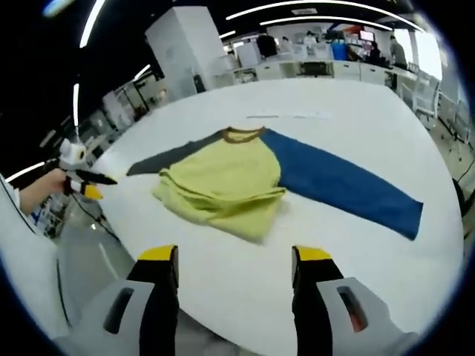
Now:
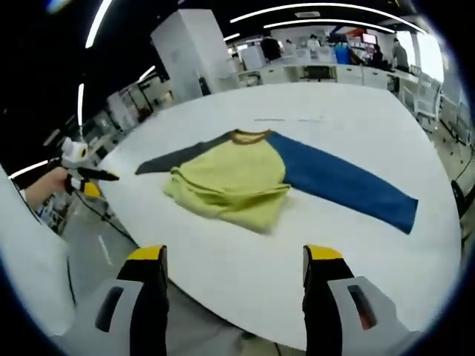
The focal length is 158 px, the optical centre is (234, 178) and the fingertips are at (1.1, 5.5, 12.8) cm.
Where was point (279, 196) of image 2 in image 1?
[273, 202]
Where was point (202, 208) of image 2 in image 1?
[191, 213]
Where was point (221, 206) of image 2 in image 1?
[210, 212]
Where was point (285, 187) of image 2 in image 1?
[279, 191]
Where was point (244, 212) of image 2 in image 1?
[235, 218]
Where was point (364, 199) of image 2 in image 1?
[366, 203]
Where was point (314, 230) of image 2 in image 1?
[311, 237]
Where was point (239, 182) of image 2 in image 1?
[230, 185]
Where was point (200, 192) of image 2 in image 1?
[189, 196]
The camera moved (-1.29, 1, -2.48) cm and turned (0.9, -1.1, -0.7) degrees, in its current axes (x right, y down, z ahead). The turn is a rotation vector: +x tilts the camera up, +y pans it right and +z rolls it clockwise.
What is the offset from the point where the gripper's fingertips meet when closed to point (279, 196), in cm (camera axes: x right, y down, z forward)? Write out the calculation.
In image 1: (273, 202)
Lens distortion: small
Without the rotation = (273, 202) rotated by (-0.9, 1.1, 0.7) degrees = (276, 205)
Shift in y = 205 − 196 = 9 px, too small to triangulate
Depth ≈ 26.8 cm
Right of the camera ≈ 7.9 cm
Down from the camera ≈ 3.2 cm
From the fingertips = (right, down, depth) − fingertips = (7.9, 3.2, 26.8) − (1.1, 5.5, 12.8) = (6.8, -2.3, 14.0) cm
Between the fingers? no
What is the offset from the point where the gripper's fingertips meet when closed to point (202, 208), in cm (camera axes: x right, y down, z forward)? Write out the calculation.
In image 1: (191, 213)
Lens distortion: small
Without the rotation = (191, 213) rotated by (-0.9, 1.1, 0.7) degrees = (194, 215)
Shift in x = 194 − 202 = -8 px, too small to triangulate
Depth ≈ 32.3 cm
Right of the camera ≈ -6.8 cm
Down from the camera ≈ 6.2 cm
From the fingertips = (right, down, depth) − fingertips = (-6.8, 6.2, 32.3) − (1.1, 5.5, 12.8) = (-7.9, 0.7, 19.5) cm
Between the fingers? no
